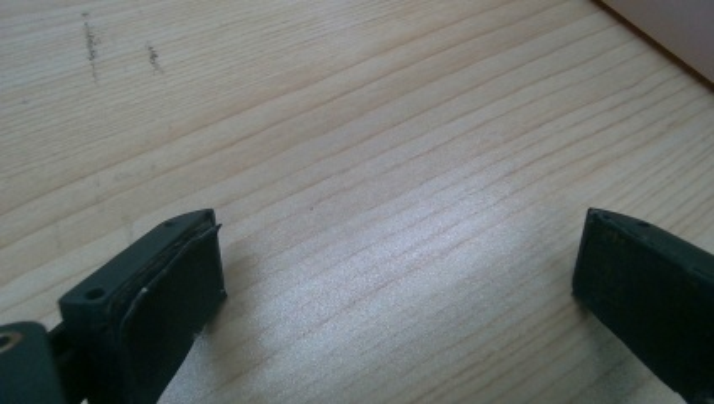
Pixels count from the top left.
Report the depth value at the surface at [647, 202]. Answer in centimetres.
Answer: 11.2 cm
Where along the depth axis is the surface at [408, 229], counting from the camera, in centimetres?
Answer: 11.0 cm
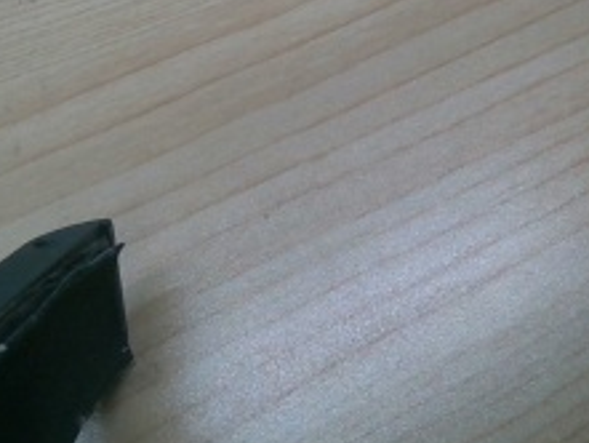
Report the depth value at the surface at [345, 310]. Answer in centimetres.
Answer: 10.5 cm
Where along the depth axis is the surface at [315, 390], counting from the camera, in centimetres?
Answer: 10.0 cm
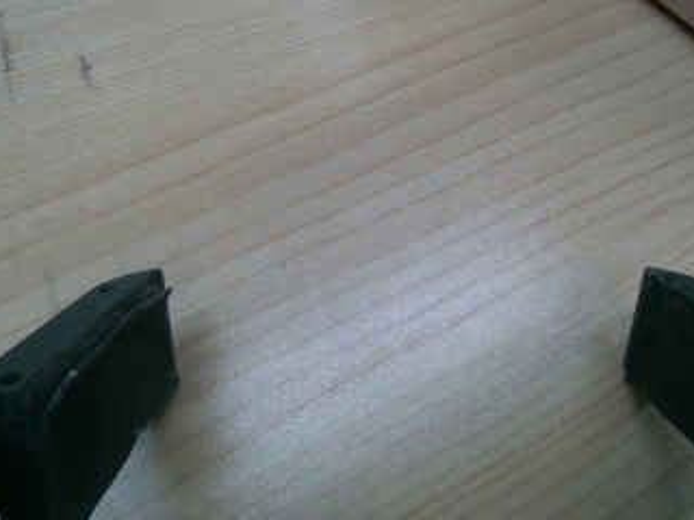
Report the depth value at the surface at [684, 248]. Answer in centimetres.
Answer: 11.4 cm
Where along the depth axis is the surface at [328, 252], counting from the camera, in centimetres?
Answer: 11.5 cm
